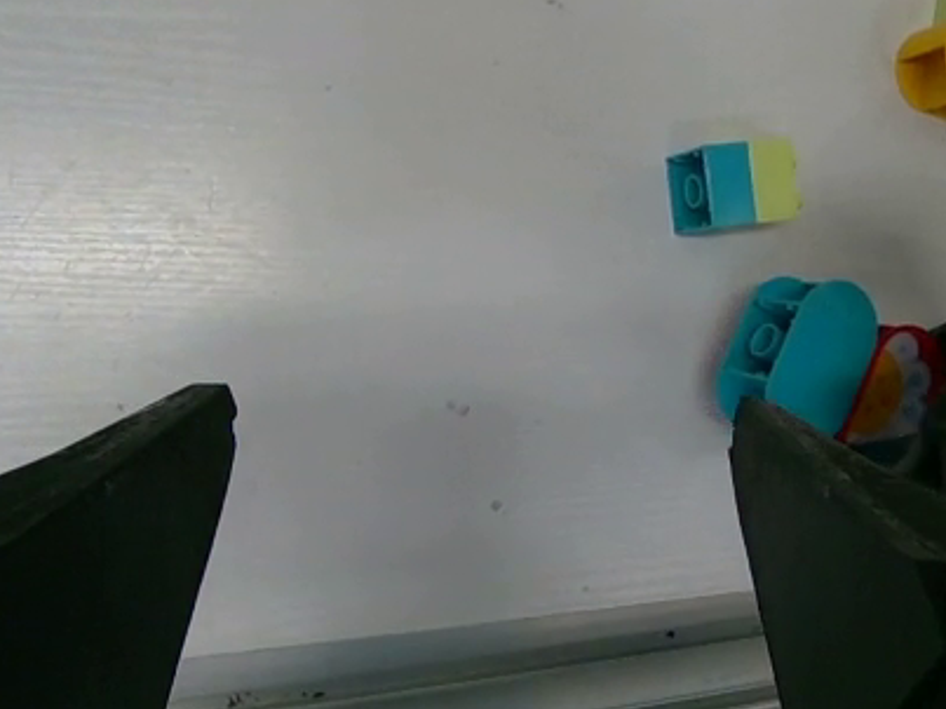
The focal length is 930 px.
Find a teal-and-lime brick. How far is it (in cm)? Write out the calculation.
Pixel: (733, 184)
Opposite edges: (667, 193), (797, 179)
Apparent size = √((797 − 667)² + (193 − 179)²) = 131 px
Actual size ≈ 5.1 cm
Depth = focal length × actual size / apparent size = 930 × 5.1 / 131 = 36.2 cm
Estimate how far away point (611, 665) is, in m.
0.376
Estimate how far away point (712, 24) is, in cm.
37.9
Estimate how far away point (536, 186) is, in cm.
35.6
